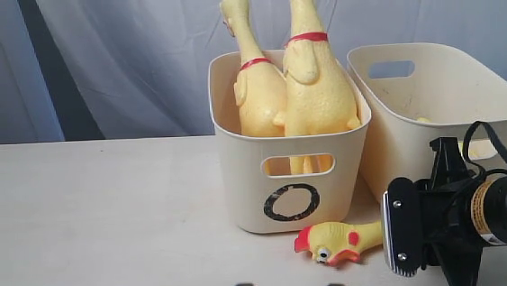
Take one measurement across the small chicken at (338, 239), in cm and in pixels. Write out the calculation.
Real size ≈ 4.7 cm
Edges: (338, 222), (339, 264)
Size in pixels = √((339 - 338)² + (264 - 222)²) = 42 px
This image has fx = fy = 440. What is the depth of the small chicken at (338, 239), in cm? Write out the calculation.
Depth = focal length × real size / size in pixels = 440 × 4.7 / 42 = 49.2 cm
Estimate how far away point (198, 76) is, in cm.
84.8
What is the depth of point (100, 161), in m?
0.664
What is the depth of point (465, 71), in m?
0.650
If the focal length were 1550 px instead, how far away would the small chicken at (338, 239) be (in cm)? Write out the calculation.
Depth = focal length × real size / size in pixels = 1550 × 4.7 / 42 = 173.5 cm
